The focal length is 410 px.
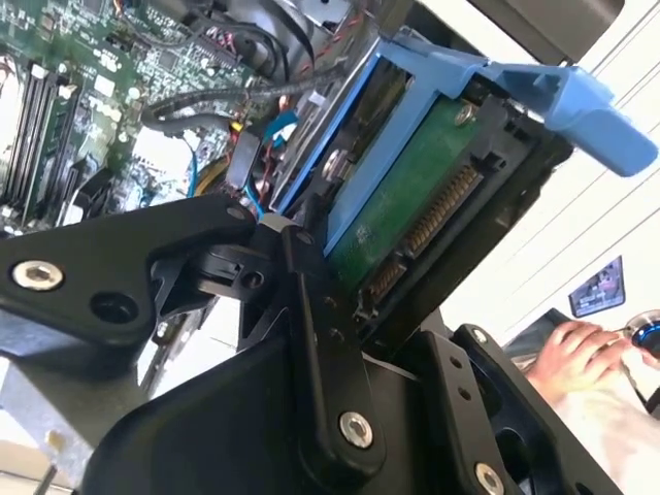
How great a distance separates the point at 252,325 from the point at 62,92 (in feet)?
0.985

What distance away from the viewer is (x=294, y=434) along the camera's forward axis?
6.8cm

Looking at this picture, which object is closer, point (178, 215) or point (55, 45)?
point (178, 215)

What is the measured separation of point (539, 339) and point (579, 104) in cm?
87.2

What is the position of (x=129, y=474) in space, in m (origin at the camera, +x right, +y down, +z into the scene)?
(-0.025, 0.029, 0.051)

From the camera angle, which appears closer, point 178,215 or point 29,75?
point 178,215

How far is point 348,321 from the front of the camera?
89mm

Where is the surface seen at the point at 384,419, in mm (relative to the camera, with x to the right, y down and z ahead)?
(11, 34, 80)

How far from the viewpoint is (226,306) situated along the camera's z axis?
10.11 inches

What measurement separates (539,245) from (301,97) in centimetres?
29.6

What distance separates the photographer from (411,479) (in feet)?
0.234

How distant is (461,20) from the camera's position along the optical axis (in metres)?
0.161

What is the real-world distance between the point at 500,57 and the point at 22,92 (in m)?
0.354

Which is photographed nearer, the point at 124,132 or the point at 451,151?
the point at 451,151

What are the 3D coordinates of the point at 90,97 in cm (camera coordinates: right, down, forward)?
(-19.2, -12.0, 32.6)

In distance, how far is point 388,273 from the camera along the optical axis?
107mm

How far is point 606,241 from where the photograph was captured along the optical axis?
1.360ft

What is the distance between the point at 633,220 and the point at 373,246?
408 mm

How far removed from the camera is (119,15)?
0.965 ft

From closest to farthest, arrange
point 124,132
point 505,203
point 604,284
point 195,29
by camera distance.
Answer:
point 505,203 < point 195,29 < point 124,132 < point 604,284

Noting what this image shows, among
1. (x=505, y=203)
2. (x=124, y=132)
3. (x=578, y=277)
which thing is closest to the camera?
(x=505, y=203)

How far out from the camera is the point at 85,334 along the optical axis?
61mm

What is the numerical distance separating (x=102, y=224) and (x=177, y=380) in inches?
9.76
